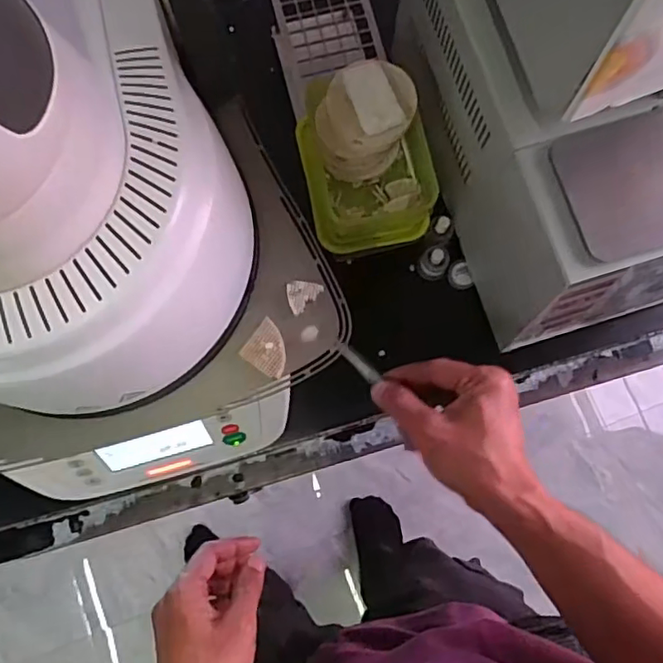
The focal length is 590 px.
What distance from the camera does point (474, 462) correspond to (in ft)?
1.278

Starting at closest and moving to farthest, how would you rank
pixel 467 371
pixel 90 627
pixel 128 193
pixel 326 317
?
pixel 128 193 → pixel 467 371 → pixel 326 317 → pixel 90 627

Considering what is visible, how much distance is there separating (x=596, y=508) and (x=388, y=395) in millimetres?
1066

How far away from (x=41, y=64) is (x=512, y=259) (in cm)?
38.4

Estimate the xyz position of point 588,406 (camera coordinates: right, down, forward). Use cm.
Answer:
(58.1, 16.9, 133.0)

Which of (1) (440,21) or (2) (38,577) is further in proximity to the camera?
(2) (38,577)

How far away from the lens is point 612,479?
130.1cm

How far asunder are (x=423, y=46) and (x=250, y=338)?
0.330 meters

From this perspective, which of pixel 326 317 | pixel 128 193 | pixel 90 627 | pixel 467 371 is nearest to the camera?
pixel 128 193

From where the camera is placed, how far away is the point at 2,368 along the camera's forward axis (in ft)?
1.075

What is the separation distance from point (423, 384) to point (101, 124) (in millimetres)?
270

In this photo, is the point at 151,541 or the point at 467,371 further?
the point at 151,541

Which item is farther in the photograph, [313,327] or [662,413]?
[662,413]

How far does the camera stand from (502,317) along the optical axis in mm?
582

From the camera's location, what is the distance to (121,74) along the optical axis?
0.354 m

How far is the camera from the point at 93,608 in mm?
1259

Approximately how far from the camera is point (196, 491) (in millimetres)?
597

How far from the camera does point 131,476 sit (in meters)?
0.546

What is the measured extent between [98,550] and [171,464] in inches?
33.82

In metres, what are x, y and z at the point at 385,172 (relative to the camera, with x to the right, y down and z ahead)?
(0.051, -0.150, 0.555)

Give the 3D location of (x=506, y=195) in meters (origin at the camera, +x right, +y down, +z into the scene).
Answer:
(0.142, -0.110, 0.477)

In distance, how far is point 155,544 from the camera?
1262 millimetres

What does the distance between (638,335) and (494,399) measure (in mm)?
318
